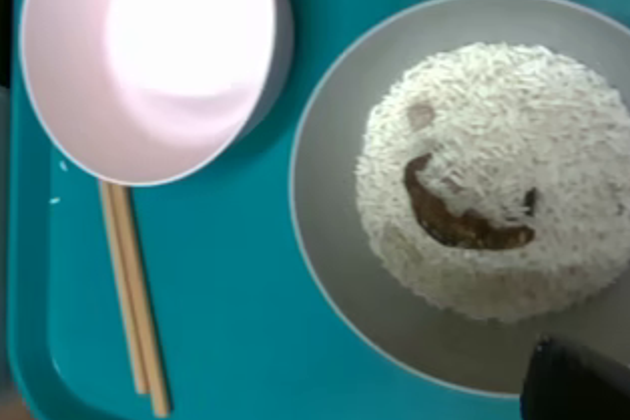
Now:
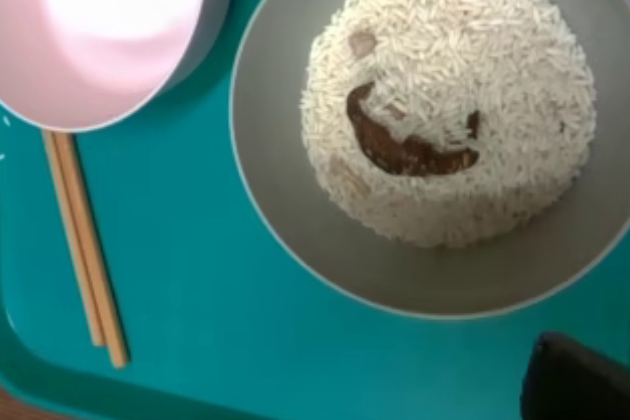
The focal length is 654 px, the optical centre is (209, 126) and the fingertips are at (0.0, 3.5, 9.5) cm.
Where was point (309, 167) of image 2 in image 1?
[363, 233]
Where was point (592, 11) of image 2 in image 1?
out of view
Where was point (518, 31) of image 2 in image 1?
[578, 112]
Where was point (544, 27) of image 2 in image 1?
[604, 110]
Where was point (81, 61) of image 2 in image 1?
[144, 116]
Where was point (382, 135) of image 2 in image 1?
[438, 208]
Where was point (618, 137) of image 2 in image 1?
out of view
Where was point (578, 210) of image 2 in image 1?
out of view
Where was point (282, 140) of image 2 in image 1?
[339, 204]
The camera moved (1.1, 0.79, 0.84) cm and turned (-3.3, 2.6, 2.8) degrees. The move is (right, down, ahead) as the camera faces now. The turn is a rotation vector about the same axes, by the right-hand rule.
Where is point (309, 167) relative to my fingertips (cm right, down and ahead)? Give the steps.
Same point in image 1: (363, 233)
Lens distortion: small
With the camera's turn undone = (363, 233) rotated by (3.3, -2.6, -2.8) degrees = (335, 187)
Parallax in x = 335 - 309 = 26 px
Pixels from centre = 335 - 209 = 126 px
Depth = (focal length × move right - pixels from centre × move ahead) / parallax = (654 × 1.1 - 126 × 0.84) / 26 = (719.4 - 105.84) / 26 = 613.56 / 26 = 23.6 cm
Right of the camera = (x - centre x) × depth / focal length = (309 - 209) × 23.6 / 654 = 3.6 cm
Down from the camera = (y - centre y) × depth / focal length = (167 - 126) × 23.6 / 654 = 1.5 cm
From the fingertips = (right, down, depth) - fingertips = (3.6, 1.5, 23.6) - (0.0, 3.5, 9.5) = (3.6, -2.0, 14.1) cm
Between the fingers? no
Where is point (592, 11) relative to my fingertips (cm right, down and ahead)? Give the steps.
Same point in image 1: out of view, so can't triangulate
Depth by eye ≈ 18.3 cm
Right of the camera ≈ 10.9 cm
Down from the camera ≈ -3.2 cm
From the fingertips = (right, down, depth) - fingertips = (10.9, -3.2, 18.3) - (0.0, 3.5, 9.5) = (10.9, -6.7, 8.8) cm
Between the fingers? no
